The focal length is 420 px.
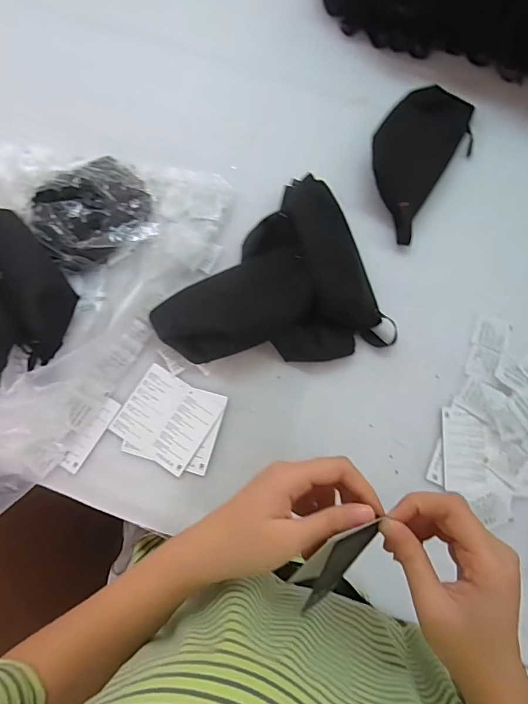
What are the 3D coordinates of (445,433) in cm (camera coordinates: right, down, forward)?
(20.1, 9.0, 46.9)

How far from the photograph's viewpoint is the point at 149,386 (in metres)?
0.49

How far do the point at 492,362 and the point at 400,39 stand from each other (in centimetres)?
45.4

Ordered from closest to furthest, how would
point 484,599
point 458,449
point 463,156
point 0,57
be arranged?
point 484,599
point 458,449
point 463,156
point 0,57

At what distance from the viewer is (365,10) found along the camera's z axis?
57.3 cm

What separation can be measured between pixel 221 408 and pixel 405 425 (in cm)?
20.8

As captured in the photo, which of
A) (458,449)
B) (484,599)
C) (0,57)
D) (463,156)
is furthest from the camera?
(0,57)

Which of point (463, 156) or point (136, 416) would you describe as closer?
point (136, 416)

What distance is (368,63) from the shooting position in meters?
0.60

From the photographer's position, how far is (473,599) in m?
0.24

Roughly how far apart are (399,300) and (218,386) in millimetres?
236

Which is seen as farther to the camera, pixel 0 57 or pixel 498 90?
pixel 0 57

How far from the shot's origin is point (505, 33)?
0.54m

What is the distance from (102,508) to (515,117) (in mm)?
701

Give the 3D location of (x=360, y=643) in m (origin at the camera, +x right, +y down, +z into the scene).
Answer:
(0.070, 0.212, 0.307)

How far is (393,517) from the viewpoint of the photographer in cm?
27.5

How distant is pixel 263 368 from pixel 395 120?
1.141 feet

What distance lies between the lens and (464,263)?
514 mm

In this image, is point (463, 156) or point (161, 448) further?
point (463, 156)

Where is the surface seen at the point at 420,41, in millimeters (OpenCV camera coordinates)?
(212, -420, 573)

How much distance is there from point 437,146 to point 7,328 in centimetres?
53.9

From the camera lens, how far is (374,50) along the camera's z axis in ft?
1.96

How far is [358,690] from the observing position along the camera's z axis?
252mm
